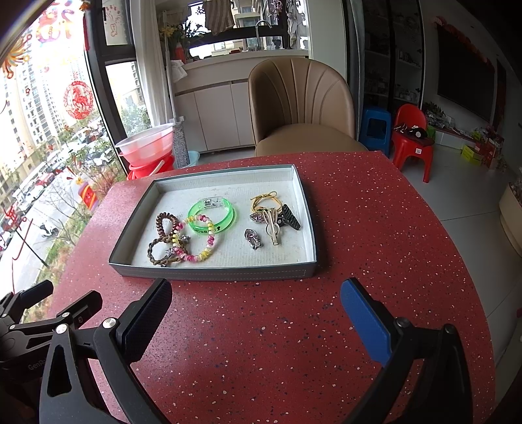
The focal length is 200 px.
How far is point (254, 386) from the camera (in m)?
0.152
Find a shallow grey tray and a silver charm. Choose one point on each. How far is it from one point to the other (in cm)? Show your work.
Shallow grey tray: at (215, 273), depth ≈ 22.6 cm
Silver charm: at (253, 238), depth ≈ 27.5 cm
Offset across the image ≈ 5.8 cm
Depth offset = 27.5 − 22.6 = 4.9 cm
Distance = √(offset across the image² + depth offset²) = √(5.8² + 4.9²) = 7.6 cm
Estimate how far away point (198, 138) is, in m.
1.540
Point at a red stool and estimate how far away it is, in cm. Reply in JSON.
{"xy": [406, 149], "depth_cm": 113.0}
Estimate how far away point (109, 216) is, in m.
0.373
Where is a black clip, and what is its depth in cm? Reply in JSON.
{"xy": [290, 216], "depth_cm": 28.3}
